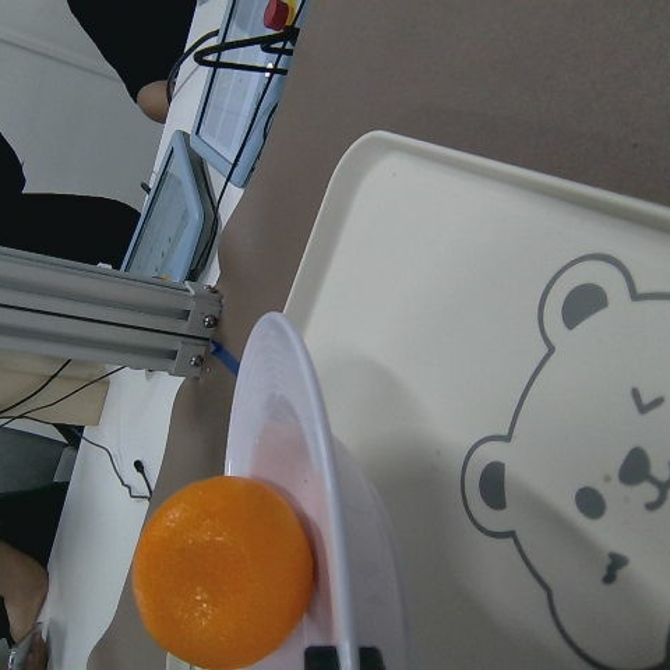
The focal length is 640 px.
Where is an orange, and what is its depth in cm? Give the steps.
Pixel: (222, 568)
Endpoints: (142, 613), (305, 531)
Size in the image = sqrt((305 - 142)^2 + (613 - 531)^2) = 182 px
Real size ≈ 5.5 cm
Distance = focal length * real size / size in the image = 640 * 5.5 / 182 = 19.3 cm
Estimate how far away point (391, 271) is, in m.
0.310
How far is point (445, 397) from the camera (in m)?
0.264
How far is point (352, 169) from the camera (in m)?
0.342
